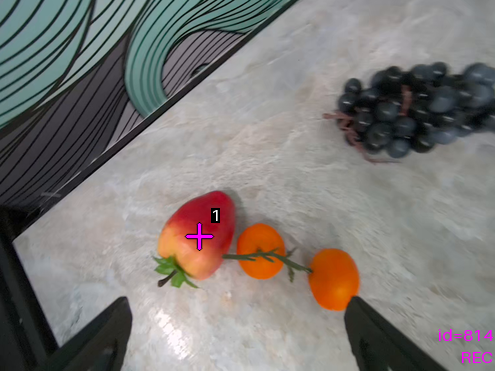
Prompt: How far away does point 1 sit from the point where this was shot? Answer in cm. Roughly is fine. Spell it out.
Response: Seventeen centimetres

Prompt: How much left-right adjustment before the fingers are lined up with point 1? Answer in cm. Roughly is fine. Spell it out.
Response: Three centimetres to the left

